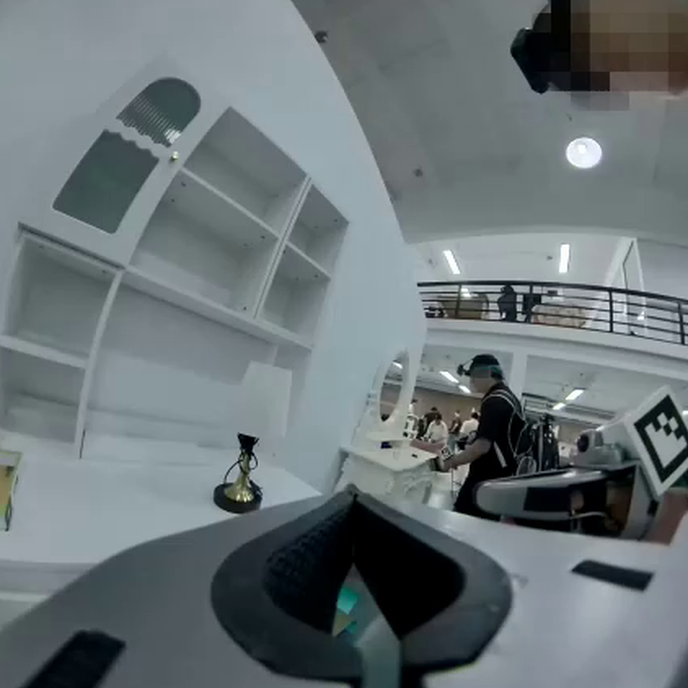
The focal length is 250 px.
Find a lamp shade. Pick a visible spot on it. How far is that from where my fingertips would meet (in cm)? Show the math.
Where the fingertips would meet: pixel (367, 486), depth ~ 11.0 cm
Lamp shade: pixel (261, 406), depth ~ 56.6 cm
Forward = object depth - fingertip depth = 56.6 - 11.0 = 45.6 cm
Right of the fingertips ~ -22.0 cm
Down from the fingertips ~ 2.6 cm
Straight-line distance = sqrt(forward**2 + right**2 + down**2) = sqrt(45.6**2 + (-22.0)**2 + 2.6**2) = 50.7 cm
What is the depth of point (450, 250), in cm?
530.1
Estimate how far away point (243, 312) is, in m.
0.816
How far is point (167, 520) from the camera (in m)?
0.409
